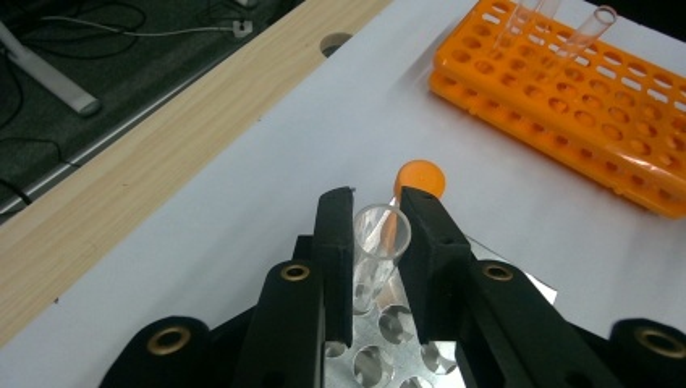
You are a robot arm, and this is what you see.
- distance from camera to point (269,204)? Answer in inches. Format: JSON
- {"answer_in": 10.9}
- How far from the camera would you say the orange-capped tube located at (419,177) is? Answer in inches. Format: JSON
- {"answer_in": 5.9}
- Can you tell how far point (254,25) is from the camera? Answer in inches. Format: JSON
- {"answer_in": 53.5}
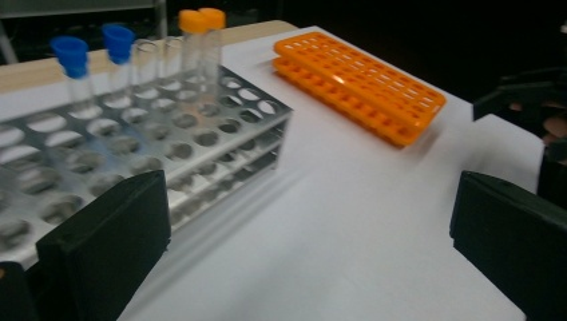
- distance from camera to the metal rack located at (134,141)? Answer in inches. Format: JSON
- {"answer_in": 7.5}
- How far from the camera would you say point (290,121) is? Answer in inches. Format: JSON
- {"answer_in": 14.8}
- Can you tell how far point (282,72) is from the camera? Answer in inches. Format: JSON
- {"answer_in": 17.2}
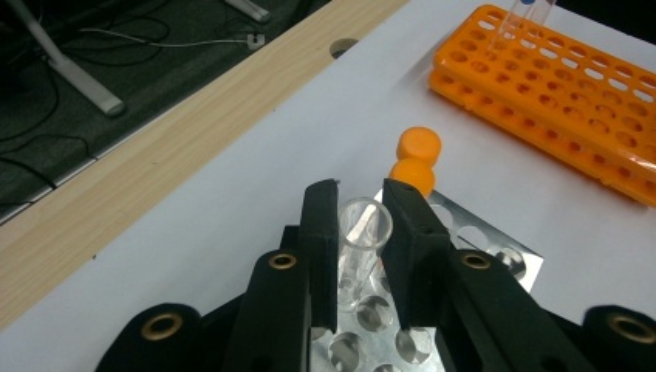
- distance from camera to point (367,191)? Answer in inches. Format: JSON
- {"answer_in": 11.6}
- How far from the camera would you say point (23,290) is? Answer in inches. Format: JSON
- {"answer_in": 10.2}
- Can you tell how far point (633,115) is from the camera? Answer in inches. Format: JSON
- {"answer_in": 11.5}
